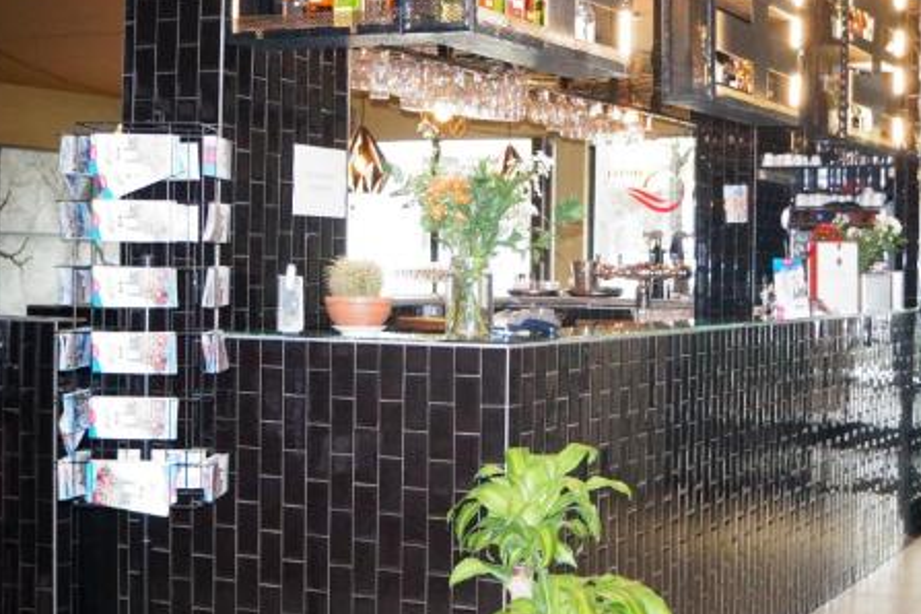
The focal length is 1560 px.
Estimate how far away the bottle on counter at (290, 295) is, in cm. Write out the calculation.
Edges: (290, 264), (290, 335)
Real size ≈ 22.2 cm
Size in the image = 335 - 264 = 71 px
Depth = focal length * real size / size in the image = 1560 * 22.2 / 71 = 487.8 cm
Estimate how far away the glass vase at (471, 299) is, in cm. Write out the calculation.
Edges: (465, 259), (465, 340)
Real size ≈ 24.9 cm
Size in the image = 340 - 259 = 81 px
Depth = focal length * real size / size in the image = 1560 * 24.9 / 81 = 479.6 cm
